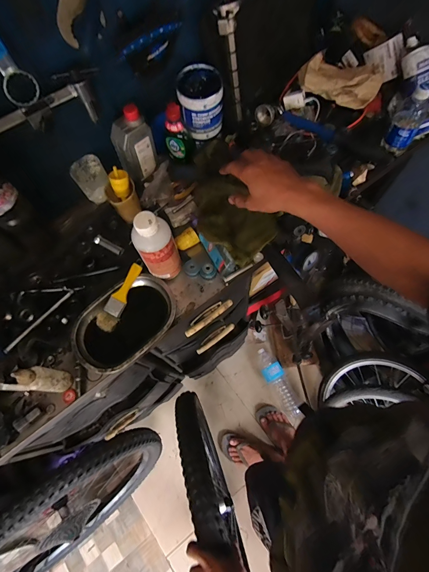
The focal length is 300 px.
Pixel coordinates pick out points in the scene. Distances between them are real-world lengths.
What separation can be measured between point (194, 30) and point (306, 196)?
1.439ft

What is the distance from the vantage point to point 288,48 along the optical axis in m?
0.76

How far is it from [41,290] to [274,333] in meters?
1.02

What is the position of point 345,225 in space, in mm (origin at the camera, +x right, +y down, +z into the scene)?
(183, -84, 418)

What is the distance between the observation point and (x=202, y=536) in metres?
0.63

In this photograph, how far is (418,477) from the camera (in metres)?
0.23

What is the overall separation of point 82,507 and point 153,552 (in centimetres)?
46.7

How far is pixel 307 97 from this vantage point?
0.75m

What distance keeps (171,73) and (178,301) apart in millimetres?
502

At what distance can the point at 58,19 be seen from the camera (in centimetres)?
47.4

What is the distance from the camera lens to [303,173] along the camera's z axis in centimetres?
67.1

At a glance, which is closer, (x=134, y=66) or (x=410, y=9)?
(x=134, y=66)

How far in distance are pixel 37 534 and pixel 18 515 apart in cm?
71.9

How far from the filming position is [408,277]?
1.264 ft

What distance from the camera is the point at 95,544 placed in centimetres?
119.2

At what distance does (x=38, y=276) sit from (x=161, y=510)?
111.4 cm

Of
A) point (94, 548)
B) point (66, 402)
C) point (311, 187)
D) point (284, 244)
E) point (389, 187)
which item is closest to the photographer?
point (311, 187)

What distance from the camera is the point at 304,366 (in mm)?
1346

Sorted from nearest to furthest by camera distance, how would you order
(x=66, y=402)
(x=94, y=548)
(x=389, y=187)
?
(x=66, y=402) → (x=389, y=187) → (x=94, y=548)

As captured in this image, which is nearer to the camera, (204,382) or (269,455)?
(269,455)

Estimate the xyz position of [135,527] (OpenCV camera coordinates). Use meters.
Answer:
(-0.319, 0.978, 1.212)

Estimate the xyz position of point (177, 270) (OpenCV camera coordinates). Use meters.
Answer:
(-0.079, -0.034, 0.646)

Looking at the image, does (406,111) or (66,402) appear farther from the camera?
(406,111)
